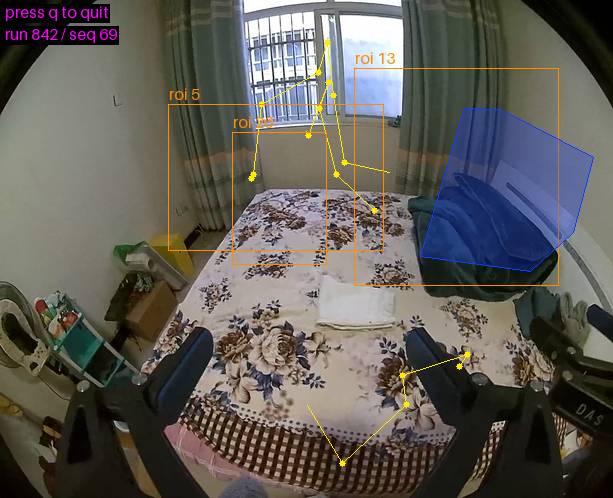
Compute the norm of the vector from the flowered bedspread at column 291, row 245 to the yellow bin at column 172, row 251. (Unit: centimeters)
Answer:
About 99.8 cm.
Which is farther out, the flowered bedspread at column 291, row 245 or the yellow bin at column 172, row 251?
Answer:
The yellow bin.
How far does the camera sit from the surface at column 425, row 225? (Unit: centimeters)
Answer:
About 105.9 cm.
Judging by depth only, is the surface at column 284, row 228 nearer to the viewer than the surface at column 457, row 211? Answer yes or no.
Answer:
No.
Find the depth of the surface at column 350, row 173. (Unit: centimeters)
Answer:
About 183.7 cm.
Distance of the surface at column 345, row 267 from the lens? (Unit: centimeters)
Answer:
About 104.9 cm.
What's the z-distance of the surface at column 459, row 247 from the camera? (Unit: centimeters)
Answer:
About 86.2 cm.
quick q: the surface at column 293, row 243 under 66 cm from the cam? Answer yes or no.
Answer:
No.
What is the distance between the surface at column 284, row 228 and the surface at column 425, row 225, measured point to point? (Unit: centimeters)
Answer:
About 76.0 cm.
